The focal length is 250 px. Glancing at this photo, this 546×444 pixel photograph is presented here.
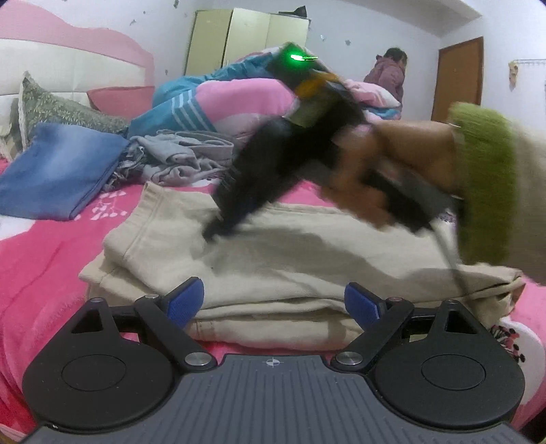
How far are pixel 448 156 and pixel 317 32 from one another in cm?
278.3

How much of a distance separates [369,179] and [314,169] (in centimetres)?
4.0

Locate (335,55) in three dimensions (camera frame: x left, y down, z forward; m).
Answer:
(-0.636, -1.771, 2.194)

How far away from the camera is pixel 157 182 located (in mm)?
412

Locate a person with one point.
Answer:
[389, 73]

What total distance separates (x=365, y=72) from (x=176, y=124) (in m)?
2.462

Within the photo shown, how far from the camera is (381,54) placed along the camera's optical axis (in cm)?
215.0

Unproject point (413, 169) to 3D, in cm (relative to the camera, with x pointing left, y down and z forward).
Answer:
(-9.7, -3.9, 15.8)

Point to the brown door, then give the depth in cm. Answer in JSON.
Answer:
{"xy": [459, 79], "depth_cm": 174.9}

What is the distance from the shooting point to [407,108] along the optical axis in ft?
7.789

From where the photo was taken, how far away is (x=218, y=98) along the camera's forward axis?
1.985 feet

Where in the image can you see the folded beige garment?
(273, 253)

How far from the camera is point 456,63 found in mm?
1757

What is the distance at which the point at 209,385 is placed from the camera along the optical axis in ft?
0.171

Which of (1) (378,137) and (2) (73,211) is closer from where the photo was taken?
(1) (378,137)

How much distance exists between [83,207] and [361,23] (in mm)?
3010

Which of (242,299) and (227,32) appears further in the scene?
(227,32)

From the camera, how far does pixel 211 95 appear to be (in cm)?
60.2

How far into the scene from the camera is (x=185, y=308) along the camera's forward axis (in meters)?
0.111

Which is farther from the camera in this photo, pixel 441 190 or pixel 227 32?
pixel 227 32

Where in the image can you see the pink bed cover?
(44, 260)

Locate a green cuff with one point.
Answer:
(485, 184)
